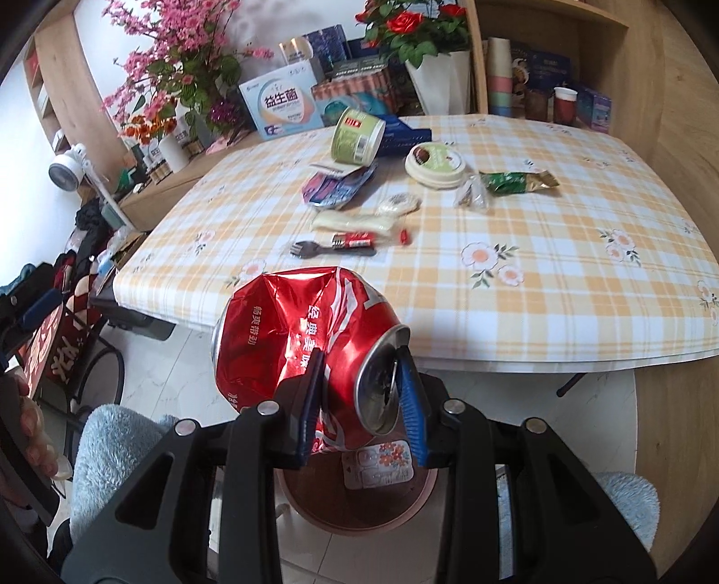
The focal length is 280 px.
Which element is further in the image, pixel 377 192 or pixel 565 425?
pixel 565 425

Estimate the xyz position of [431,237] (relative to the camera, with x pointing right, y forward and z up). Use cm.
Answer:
(7.8, 29.7, 5.6)

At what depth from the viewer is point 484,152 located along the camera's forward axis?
40.0cm

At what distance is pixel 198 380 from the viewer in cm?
83.6

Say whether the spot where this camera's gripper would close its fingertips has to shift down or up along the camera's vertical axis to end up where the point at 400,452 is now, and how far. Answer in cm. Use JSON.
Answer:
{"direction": "down", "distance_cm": 35.1}

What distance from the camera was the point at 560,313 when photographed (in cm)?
20.3

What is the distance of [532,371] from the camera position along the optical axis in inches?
8.04

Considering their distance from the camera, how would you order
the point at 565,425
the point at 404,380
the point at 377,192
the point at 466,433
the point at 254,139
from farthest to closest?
the point at 254,139
the point at 565,425
the point at 377,192
the point at 404,380
the point at 466,433

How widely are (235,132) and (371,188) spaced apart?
0.948m

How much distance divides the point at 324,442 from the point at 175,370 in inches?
42.76

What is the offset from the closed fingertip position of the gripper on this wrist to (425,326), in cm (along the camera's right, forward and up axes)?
(5.6, 10.7, 0.3)

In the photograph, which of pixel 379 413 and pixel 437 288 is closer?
pixel 379 413

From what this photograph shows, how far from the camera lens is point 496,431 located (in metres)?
0.070

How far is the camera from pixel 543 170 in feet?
1.117

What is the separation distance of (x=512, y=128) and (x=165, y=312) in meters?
0.755

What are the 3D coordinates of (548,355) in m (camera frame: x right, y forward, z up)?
(0.162, 0.194, -0.058)

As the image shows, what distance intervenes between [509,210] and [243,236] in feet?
1.233

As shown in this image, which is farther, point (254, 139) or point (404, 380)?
point (254, 139)

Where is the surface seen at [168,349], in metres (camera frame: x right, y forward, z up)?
(-0.822, 0.962, -0.263)

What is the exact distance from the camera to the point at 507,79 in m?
0.456

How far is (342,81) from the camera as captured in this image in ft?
1.838

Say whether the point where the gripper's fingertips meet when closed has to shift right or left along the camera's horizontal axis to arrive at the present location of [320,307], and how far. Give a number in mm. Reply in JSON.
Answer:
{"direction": "left", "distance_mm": 20}

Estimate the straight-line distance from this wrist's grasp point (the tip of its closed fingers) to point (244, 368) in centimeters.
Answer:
6.2

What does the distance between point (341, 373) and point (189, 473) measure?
0.215 ft

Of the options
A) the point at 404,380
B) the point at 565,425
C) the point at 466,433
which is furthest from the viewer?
the point at 565,425

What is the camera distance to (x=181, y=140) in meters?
1.065

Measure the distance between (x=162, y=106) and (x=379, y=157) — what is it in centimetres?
77.8
